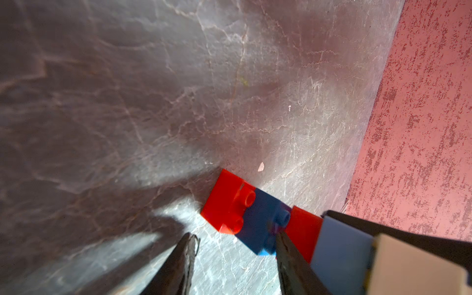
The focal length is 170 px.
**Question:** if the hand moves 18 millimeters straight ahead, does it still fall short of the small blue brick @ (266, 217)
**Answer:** Nope

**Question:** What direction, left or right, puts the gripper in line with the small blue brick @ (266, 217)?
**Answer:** Pretty sure it's right.

